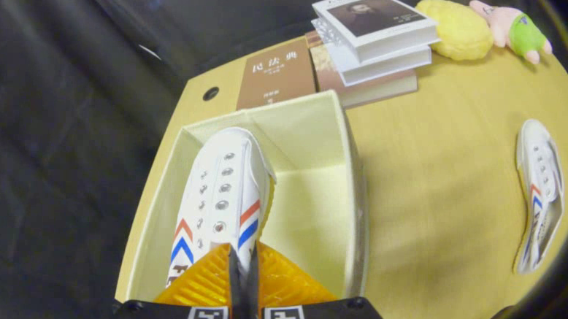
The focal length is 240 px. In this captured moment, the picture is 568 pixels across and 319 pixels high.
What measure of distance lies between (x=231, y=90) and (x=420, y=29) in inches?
19.49

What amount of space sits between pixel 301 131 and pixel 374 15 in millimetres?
312

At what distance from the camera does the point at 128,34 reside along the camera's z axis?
0.616 metres

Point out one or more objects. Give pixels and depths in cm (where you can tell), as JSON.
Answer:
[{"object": "white shoe", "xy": [219, 191], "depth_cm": 15.4}, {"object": "yellow plush", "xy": [456, 29]}, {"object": "storage box", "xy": [354, 184]}, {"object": "brown book", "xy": [277, 74], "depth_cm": 47.2}]

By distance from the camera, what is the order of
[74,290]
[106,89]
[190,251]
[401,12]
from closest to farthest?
[190,251] → [401,12] → [74,290] → [106,89]

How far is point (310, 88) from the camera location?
0.410 m

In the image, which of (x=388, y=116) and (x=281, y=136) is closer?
(x=281, y=136)

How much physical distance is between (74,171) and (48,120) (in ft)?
0.620

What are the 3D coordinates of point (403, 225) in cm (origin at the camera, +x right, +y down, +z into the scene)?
(15.5, 9.5, 26.9)

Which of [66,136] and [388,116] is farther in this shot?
[66,136]

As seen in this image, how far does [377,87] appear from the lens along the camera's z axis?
365 mm

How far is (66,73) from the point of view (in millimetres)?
450

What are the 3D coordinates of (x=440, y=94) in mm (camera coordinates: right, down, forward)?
(275, -120, 334)

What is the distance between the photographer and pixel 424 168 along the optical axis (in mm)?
294

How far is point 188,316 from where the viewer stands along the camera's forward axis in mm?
61

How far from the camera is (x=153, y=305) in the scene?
0.063 meters

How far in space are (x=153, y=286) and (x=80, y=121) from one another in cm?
62.9

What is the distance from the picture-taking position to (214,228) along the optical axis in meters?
0.139
